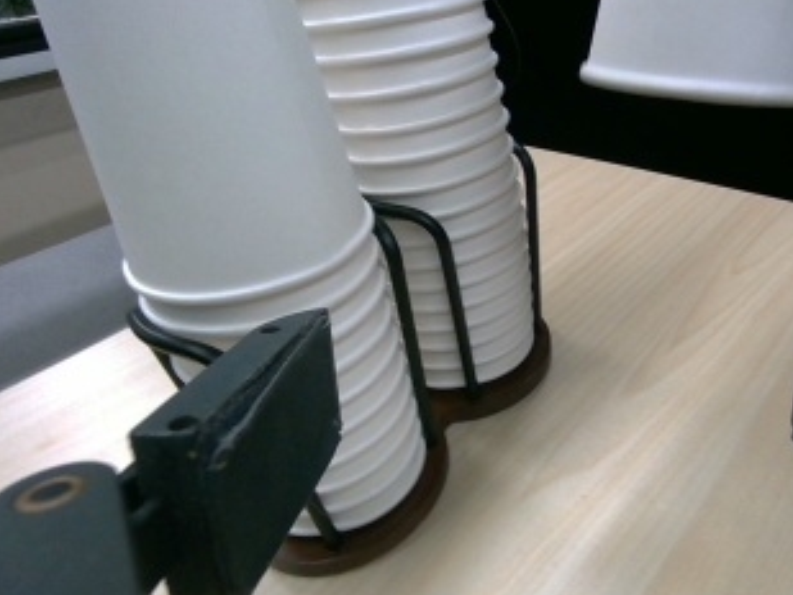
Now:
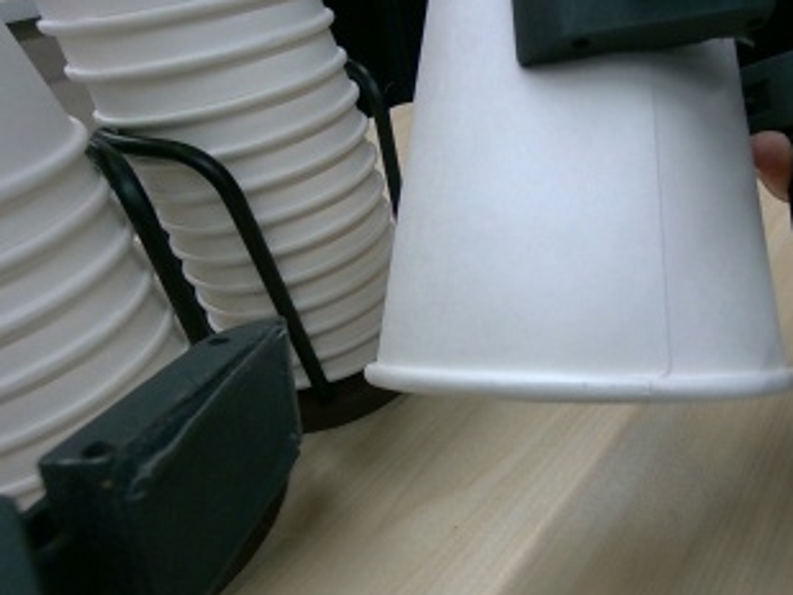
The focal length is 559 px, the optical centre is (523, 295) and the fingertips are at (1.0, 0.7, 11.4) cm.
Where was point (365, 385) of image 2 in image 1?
[504, 387]
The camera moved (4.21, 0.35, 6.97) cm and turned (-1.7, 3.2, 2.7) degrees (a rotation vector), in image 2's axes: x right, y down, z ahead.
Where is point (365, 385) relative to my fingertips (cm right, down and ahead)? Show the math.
Match in image 1: (504, 387)
Lens distortion: small
Corrected for the turn = (504, 387) rotated by (1.7, -3.2, -2.7) degrees = (477, 372)
Disparity in x = 477 - 365 = 112 px
Pixels from centre = 477 - 523 = -46 px
Depth = (focal length * move right - pixels from centre * move ahead) / disparity = (559 * 4.21 - (-46) * 6.97) / 112 = (2353.39 - (-320.62)) / 112 = 2674.01 / 112 = 23.9 cm
Right of the camera = (x - centre x) * depth / focal length = (365 - 523) * 23.9 / 559 = -6.8 cm
Down from the camera = (y - centre y) * depth / focal length = (385 - 295) * 23.9 / 559 = 3.8 cm
Offset = (right, down, depth) - fingertips = (-6.8, 3.8, 23.9) - (1.0, 0.7, 11.4) = (-7.8, 3.1, 12.5) cm
Would closing now pinch that exact spot? no
